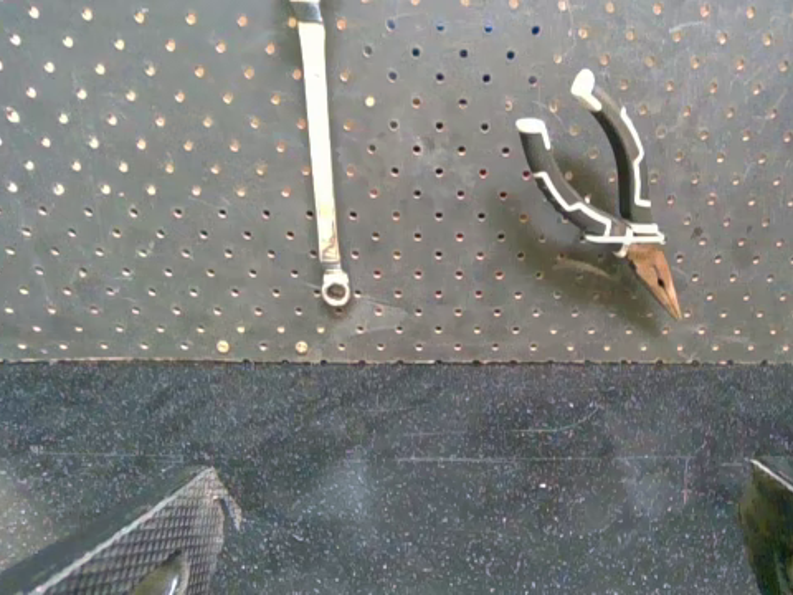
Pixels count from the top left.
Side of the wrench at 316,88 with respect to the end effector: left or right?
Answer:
Left.
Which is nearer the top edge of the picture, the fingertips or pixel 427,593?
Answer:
The fingertips are closer to the top edge than pixel 427,593.
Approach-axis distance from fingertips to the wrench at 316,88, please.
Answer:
Still 23.4 centimetres.
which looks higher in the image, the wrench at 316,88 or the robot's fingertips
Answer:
In the image, the wrench at 316,88 appears higher than the robot's fingertips.
